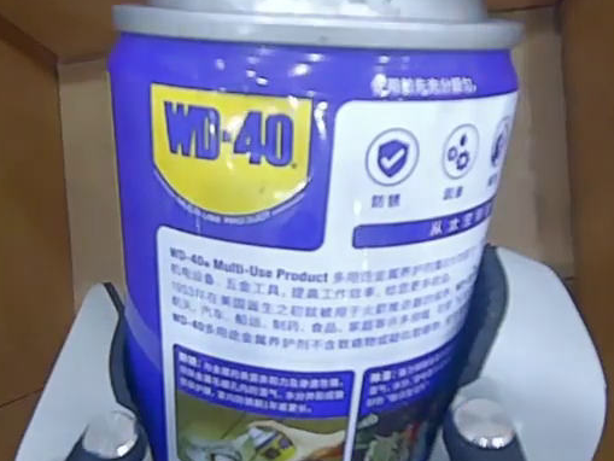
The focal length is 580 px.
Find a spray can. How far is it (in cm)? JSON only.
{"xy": [313, 81], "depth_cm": 6.6}
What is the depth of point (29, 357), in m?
0.223
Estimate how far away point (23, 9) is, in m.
0.204
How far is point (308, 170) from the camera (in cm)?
6.9
